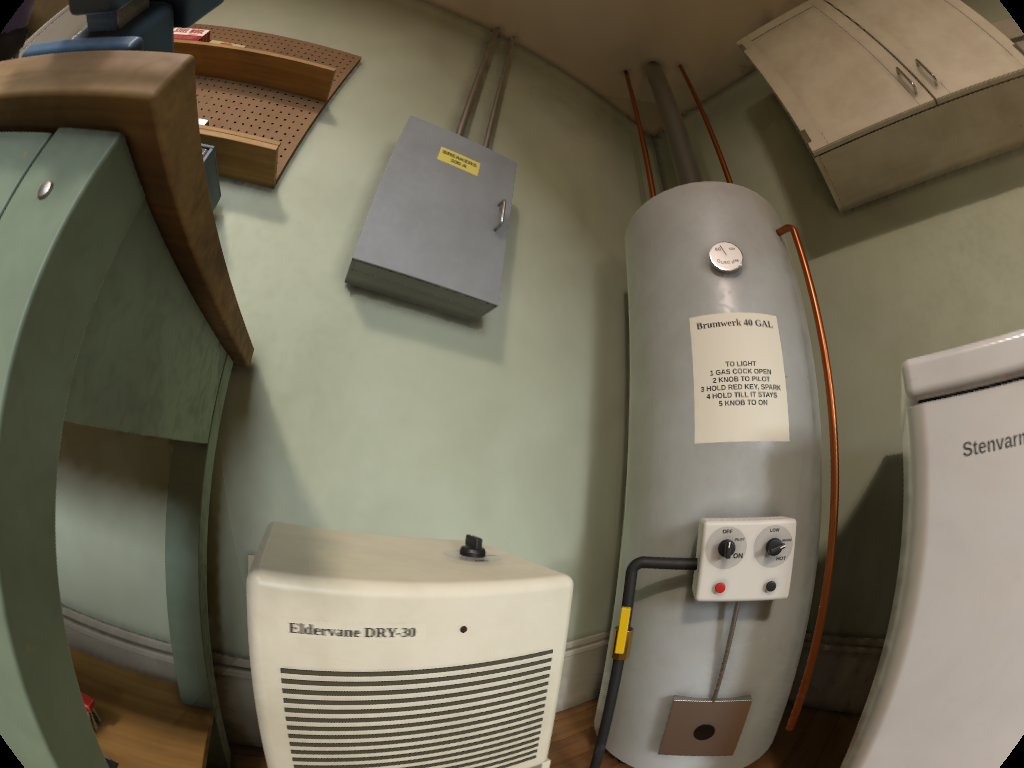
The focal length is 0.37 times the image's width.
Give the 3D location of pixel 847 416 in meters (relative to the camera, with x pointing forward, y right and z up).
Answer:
(0.772, 0.970, -0.094)

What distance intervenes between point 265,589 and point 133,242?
0.284 m

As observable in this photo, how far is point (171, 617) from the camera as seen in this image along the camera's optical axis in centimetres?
33.6

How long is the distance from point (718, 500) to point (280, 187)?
3.693ft

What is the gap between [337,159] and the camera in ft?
2.449

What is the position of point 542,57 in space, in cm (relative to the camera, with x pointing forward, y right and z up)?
(132.1, 14.8, 158.0)

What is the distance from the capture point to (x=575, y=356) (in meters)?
1.038

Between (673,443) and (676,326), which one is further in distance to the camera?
(676,326)

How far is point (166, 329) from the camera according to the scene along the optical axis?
0.237 meters

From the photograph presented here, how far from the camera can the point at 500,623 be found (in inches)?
13.39

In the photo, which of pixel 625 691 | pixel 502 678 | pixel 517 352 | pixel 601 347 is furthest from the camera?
pixel 601 347

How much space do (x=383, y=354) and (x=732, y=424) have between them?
0.705m

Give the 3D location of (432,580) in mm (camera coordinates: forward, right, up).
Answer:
(330, -79, -194)

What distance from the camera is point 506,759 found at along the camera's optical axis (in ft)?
0.974

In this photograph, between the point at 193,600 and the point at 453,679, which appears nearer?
the point at 453,679

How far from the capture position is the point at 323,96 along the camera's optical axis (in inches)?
27.51

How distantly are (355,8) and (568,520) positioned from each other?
1.962 m

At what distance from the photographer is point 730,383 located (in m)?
0.629

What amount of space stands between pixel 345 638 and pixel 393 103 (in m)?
1.238

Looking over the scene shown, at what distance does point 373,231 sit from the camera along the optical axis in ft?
2.155

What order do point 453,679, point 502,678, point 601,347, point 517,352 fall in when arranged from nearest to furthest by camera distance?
1. point 453,679
2. point 502,678
3. point 517,352
4. point 601,347

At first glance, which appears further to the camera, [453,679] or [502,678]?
[502,678]

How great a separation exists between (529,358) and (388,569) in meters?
0.682
